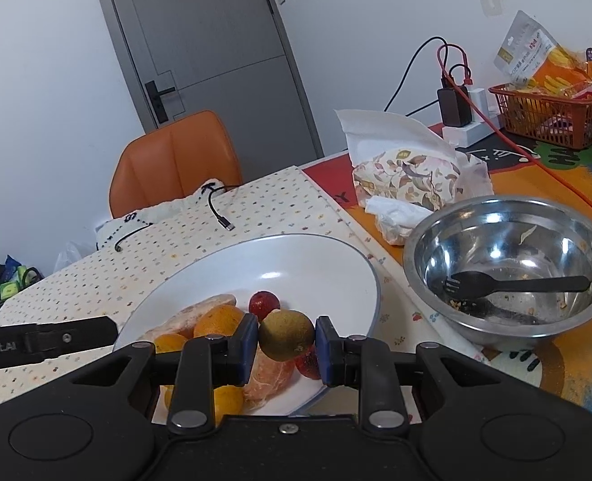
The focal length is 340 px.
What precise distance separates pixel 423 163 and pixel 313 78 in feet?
4.742

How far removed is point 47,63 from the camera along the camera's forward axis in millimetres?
1235

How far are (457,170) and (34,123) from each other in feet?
6.440

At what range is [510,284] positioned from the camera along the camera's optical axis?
0.644 ft

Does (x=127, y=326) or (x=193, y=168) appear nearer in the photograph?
(x=127, y=326)

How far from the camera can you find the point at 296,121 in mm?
1801

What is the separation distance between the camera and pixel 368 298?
20.4 centimetres

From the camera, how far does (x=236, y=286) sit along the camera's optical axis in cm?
30.1

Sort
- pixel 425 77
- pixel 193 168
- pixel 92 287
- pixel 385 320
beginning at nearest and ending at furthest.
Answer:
pixel 385 320 < pixel 92 287 < pixel 425 77 < pixel 193 168

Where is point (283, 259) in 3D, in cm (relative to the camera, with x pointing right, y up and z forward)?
(-1.1, -1.6, 29.4)

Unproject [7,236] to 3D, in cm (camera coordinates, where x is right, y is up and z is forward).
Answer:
(-173.0, 2.7, 146.7)

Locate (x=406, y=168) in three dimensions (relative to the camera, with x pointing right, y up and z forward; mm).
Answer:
(110, 72, 318)

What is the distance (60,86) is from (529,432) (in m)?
2.001

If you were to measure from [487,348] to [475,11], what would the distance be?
2.346 ft

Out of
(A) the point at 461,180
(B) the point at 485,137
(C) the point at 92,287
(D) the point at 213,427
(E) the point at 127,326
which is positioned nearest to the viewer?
(D) the point at 213,427

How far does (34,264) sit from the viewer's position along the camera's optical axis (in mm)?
1588

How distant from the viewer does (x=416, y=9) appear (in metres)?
0.691

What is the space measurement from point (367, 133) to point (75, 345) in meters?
0.323

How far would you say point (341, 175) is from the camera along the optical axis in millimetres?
524

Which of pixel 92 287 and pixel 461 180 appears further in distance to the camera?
pixel 92 287

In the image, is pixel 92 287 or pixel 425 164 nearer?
pixel 425 164

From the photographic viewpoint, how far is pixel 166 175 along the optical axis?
98.8 cm

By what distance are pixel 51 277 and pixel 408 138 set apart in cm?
67.2
